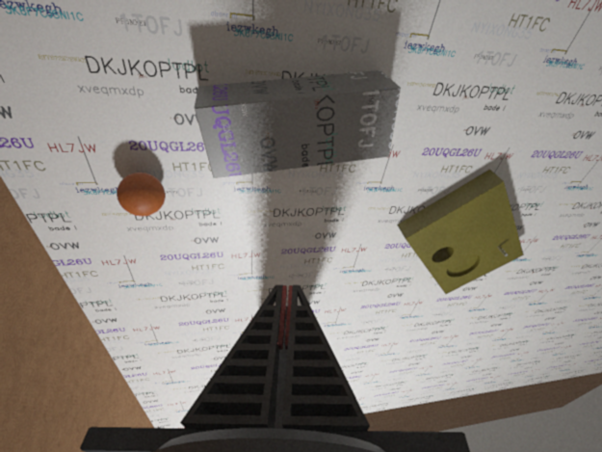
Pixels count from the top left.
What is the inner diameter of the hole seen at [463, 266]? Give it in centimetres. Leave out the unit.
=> 5.4
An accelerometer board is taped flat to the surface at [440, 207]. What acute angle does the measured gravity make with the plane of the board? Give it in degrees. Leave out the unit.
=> 0
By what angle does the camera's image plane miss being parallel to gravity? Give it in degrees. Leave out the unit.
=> 47
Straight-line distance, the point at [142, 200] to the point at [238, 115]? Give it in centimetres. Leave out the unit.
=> 12.6
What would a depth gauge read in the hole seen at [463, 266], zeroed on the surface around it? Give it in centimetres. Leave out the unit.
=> 0.7
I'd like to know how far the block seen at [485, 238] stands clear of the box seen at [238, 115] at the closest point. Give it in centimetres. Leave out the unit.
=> 14.6
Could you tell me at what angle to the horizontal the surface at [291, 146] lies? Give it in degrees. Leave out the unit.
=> 0
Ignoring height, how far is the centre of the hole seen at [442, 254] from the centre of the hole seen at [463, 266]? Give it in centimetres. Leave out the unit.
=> 5.7
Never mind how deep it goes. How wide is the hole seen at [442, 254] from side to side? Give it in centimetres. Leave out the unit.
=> 3.4
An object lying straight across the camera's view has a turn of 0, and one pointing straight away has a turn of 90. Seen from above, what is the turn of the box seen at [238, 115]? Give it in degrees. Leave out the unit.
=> 2
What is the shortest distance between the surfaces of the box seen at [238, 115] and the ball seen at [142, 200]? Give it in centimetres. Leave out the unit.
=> 5.9
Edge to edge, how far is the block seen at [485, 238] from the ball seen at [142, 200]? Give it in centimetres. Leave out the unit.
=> 29.5
